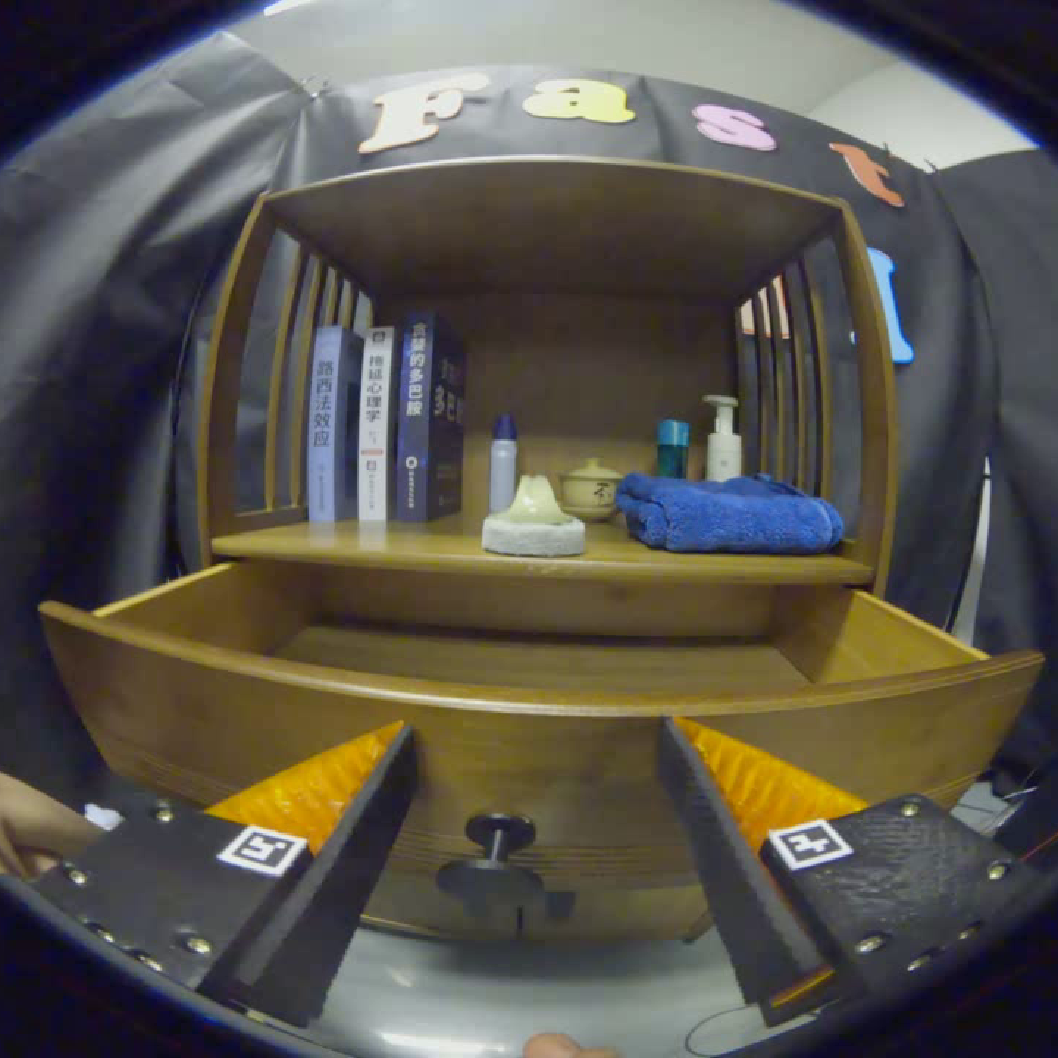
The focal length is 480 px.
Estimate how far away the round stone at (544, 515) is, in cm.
35.0
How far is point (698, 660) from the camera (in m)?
0.418
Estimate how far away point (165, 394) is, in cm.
55.5
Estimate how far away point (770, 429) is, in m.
0.529
